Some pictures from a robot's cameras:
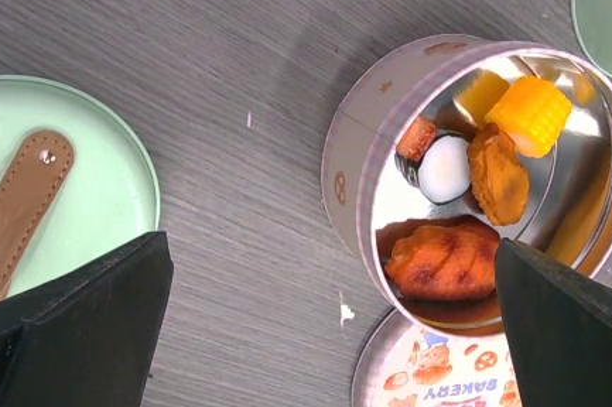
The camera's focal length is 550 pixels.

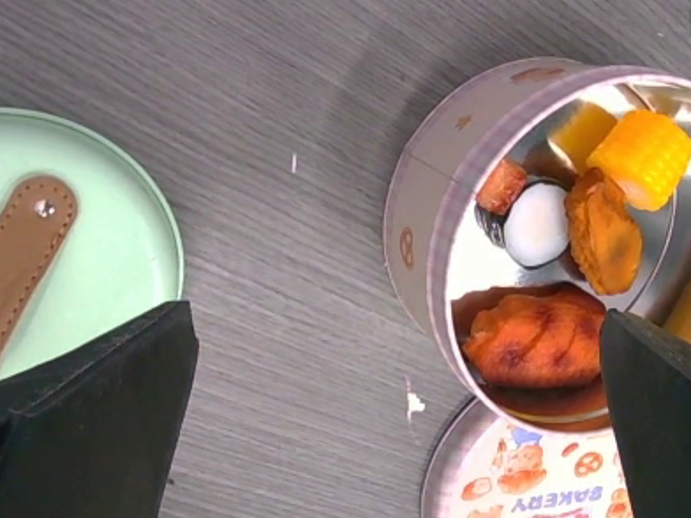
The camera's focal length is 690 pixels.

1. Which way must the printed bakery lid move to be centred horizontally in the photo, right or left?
Left
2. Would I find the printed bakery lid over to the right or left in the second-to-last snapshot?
Right
